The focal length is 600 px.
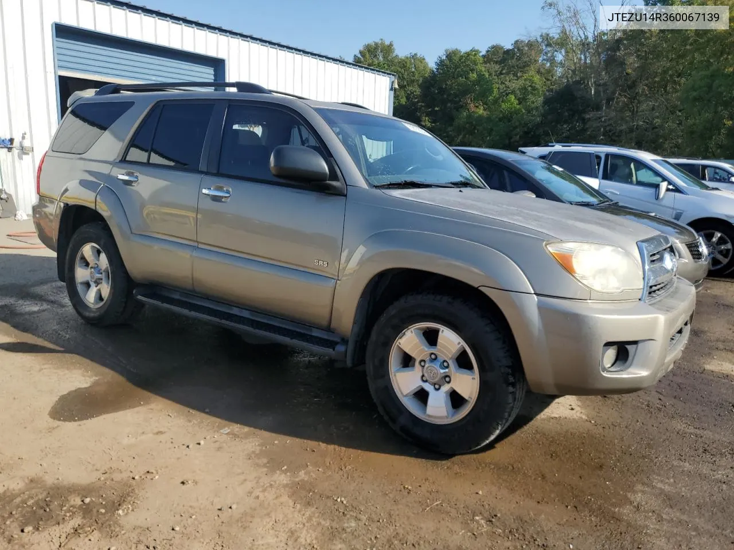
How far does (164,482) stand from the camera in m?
2.88

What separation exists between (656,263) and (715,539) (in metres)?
1.40

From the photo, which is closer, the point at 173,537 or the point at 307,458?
the point at 173,537

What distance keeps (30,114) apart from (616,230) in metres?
11.0

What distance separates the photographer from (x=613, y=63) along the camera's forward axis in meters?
33.2

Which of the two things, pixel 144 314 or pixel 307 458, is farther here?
pixel 144 314

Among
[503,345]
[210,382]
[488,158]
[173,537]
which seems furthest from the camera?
[488,158]

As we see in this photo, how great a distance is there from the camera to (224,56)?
14.0 m

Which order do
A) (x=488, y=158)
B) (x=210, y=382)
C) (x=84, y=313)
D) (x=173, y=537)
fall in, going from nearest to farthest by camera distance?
(x=173, y=537)
(x=210, y=382)
(x=84, y=313)
(x=488, y=158)

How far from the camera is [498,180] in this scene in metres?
7.04

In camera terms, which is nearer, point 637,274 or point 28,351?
point 637,274

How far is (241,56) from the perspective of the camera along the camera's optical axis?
47.2 feet

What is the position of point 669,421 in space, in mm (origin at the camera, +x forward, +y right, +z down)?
(3791, 1900, 924)

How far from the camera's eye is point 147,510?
2.66m

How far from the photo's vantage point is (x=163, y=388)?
4012mm

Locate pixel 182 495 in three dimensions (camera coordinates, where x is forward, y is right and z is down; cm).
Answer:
(277, -85, 102)

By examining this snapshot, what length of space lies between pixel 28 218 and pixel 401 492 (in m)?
11.0

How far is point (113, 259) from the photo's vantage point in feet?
15.7

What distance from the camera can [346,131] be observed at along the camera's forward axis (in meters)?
3.88

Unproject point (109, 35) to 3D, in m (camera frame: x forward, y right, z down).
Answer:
(11.80, -5.03, -4.68)

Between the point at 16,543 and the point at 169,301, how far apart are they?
2.21m

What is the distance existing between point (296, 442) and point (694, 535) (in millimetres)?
1953

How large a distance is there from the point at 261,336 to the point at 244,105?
5.28 ft
